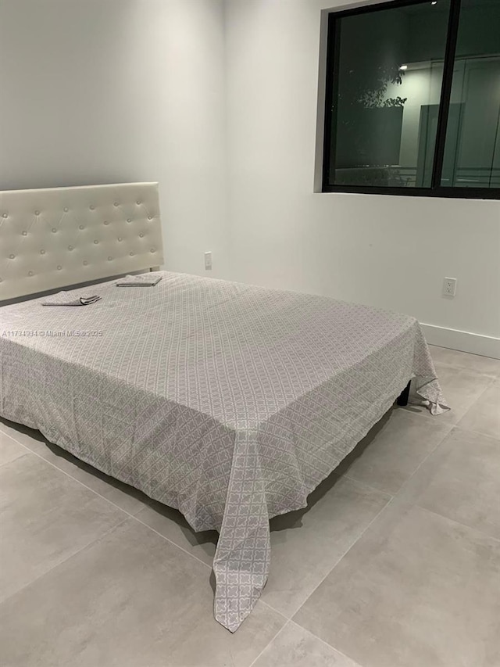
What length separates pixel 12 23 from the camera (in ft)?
8.34

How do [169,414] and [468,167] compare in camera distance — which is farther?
[468,167]

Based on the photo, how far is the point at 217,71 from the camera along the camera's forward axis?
3713mm

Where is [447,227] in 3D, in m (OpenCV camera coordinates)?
(1.23, -0.66, 3.11)

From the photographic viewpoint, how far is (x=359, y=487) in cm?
193

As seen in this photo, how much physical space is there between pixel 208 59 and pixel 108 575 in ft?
11.3

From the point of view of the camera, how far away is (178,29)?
335cm

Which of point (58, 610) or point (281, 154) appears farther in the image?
point (281, 154)

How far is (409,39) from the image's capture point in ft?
10.5

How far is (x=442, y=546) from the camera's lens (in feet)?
5.36

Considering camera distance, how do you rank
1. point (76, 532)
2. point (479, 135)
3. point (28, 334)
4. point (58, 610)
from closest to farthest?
point (58, 610) < point (76, 532) < point (28, 334) < point (479, 135)

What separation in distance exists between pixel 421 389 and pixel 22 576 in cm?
190

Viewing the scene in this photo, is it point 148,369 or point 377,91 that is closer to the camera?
point 148,369

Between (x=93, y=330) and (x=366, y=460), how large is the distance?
1317mm

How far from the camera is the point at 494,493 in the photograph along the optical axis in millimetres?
1893

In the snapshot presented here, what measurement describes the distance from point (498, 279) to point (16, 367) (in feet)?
8.84

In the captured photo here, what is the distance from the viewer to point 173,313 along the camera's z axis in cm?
246

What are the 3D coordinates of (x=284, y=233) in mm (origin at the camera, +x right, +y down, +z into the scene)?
(268, -770, 3842)

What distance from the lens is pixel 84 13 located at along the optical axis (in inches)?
111

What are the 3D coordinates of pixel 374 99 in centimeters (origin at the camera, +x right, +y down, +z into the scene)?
(86, -162, 346)

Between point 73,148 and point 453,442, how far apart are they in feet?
8.56

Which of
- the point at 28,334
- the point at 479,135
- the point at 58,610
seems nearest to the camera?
the point at 58,610

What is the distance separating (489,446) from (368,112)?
2437mm
